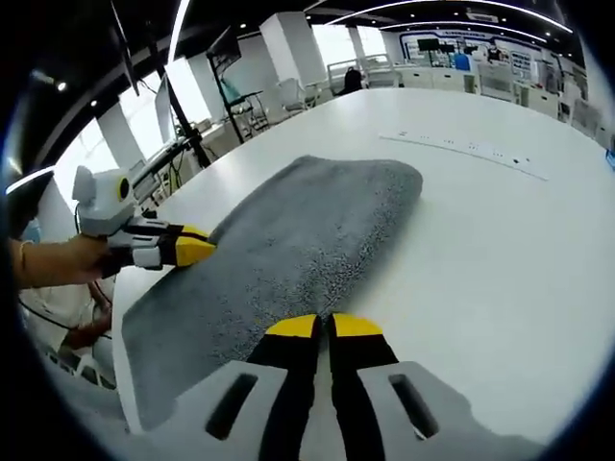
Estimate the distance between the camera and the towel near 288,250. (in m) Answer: 0.156m
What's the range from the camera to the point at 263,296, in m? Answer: 0.133m
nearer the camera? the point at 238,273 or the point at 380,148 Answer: the point at 238,273
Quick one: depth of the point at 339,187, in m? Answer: 0.190m
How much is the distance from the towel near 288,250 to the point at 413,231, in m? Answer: 0.105m
